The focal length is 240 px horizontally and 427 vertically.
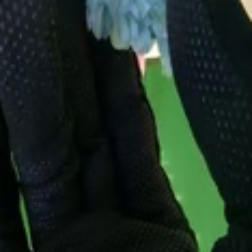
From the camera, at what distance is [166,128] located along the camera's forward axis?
2.560ft

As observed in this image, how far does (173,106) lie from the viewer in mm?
781

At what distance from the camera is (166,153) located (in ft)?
2.553

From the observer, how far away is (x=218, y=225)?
0.763 m

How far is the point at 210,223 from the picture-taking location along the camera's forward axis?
765mm

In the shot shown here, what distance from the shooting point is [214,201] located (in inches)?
30.10
